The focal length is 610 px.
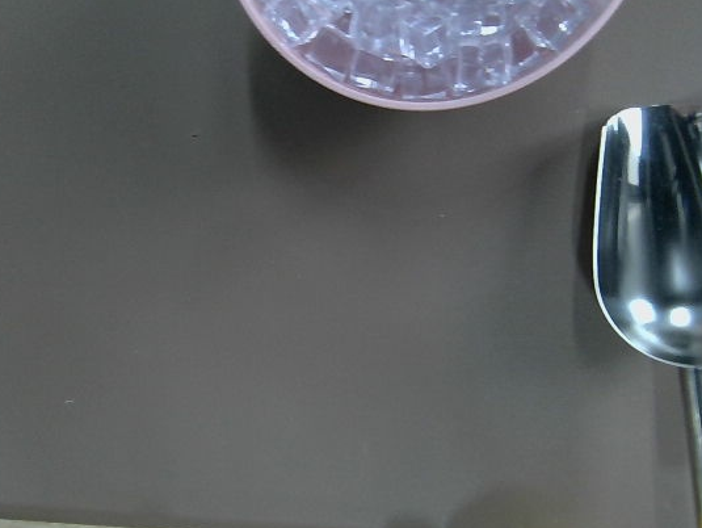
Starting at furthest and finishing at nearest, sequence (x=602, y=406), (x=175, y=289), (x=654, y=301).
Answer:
1. (x=175, y=289)
2. (x=602, y=406)
3. (x=654, y=301)

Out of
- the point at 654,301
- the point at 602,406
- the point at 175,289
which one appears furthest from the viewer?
the point at 175,289

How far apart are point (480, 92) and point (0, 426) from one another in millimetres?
395

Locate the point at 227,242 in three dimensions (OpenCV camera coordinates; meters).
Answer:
(-0.081, -0.014, 0.397)

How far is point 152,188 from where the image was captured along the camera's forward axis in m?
0.399

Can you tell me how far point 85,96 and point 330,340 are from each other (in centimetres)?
22.8

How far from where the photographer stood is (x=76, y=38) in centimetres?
39.6

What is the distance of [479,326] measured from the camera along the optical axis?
383 mm

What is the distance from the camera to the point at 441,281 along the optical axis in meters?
0.383

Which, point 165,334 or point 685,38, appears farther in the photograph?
point 165,334

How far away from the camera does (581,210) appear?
37.0 cm

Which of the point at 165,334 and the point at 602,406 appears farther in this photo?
the point at 165,334

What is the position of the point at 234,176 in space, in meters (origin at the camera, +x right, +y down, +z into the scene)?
(-0.076, -0.057, 0.392)

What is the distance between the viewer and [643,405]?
376 mm

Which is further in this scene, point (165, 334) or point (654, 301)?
point (165, 334)

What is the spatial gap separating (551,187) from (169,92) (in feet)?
0.815

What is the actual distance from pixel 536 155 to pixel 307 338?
0.183 m

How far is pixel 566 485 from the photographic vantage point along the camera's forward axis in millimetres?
386

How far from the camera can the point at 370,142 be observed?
0.381m

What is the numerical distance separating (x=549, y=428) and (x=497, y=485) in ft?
0.162

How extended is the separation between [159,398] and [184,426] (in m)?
0.025

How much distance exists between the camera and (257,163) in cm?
39.0

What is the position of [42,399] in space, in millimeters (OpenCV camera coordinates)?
(-217, 96, 422)
